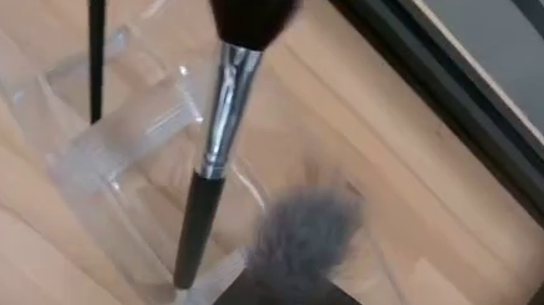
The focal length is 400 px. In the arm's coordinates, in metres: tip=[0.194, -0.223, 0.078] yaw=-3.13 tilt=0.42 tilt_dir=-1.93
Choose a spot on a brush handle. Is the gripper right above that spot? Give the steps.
Brush handle: at (207, 187)
Going straight down, the gripper lands at: (231, 255)
Error right in the image ≈ -0.017 m
Error up in the image ≈ 0.028 m
Image right, in the arm's axes = (cos(yaw), sin(yaw)) = (cos(-3.13), sin(-3.13)) = (-1.000, -0.012)
Image up, in the arm's axes = (-sin(yaw), cos(yaw)) = (0.012, -1.000)
Move = error right · image right + error up · image up = -0.017 · (-1.000, -0.012) + 0.028 · (0.012, -1.000) = (0.017, -0.028) m
New position = tip + move = (0.194, -0.223) + (0.017, -0.028) = (0.211, -0.251) m
Length of the move = √(0.017² + (-0.028)²) = 0.033 m
Lined up (within 0.02 m)? 0.033 ≥ 0.02, so no
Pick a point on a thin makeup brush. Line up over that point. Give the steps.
Thin makeup brush: at (253, 10)
Going straight down, the gripper lands at: (231, 255)
Error right in the image ≈ -0.008 m (as if seen from straight overhead; perspective puts the point's pixel right of the landing spot)
Error up in the image ≈ 0.069 m
Image right, in the arm's axes = (cos(yaw), sin(yaw)) = (cos(-3.13), sin(-3.13)) = (-1.000, -0.012)
Image up, in the arm's axes = (-sin(yaw), cos(yaw)) = (0.012, -1.000)
Move = error right · image right + error up · image up = -0.008 · (-1.000, -0.012) + 0.069 · (0.012, -1.000) = (0.009, -0.069) m
New position = tip + move = (0.194, -0.223) + (0.009, -0.069) = (0.203, -0.292) m
Length of the move = √(0.009² + (-0.069)²) = 0.070 m
Already lined up (within 0.02 m)? 0.070 ≥ 0.02, so no
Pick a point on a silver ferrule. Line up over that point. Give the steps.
Silver ferrule: at (239, 60)
Going straight down, the gripper lands at: (231, 255)
Error right in the image ≈ -0.010 m
Error up in the image ≈ 0.061 m
Image right, in the arm's axes = (cos(yaw), sin(yaw)) = (cos(-3.13), sin(-3.13)) = (-1.000, -0.012)
Image up, in the arm's axes = (-sin(yaw), cos(yaw)) = (0.012, -1.000)
Move = error right · image right + error up · image up = -0.010 · (-1.000, -0.012) + 0.061 · (0.012, -1.000) = (0.011, -0.061) m
New position = tip + move = (0.194, -0.223) + (0.011, -0.061) = (0.205, -0.284) m
Length of the move = √(0.011² + (-0.061)²) = 0.062 m
Already lined up (within 0.02 m)? 0.062 ≥ 0.02, so no
